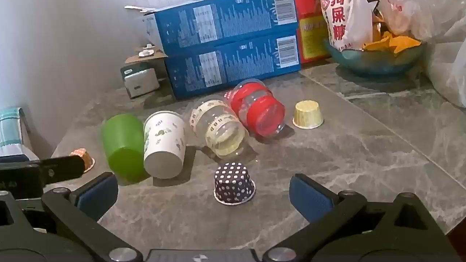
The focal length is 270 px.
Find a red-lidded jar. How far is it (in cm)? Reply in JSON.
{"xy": [258, 107], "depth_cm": 37.4}
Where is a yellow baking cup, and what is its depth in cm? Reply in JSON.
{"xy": [308, 115], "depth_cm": 37.8}
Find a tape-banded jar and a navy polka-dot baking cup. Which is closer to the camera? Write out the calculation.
Tape-banded jar: at (218, 124), depth ≈ 34.8 cm
Navy polka-dot baking cup: at (234, 182), depth ≈ 28.0 cm
Comparison: 28.0 < 34.8
Closer: navy polka-dot baking cup
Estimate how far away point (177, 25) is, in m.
0.53
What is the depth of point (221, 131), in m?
0.34
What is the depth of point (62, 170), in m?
0.17
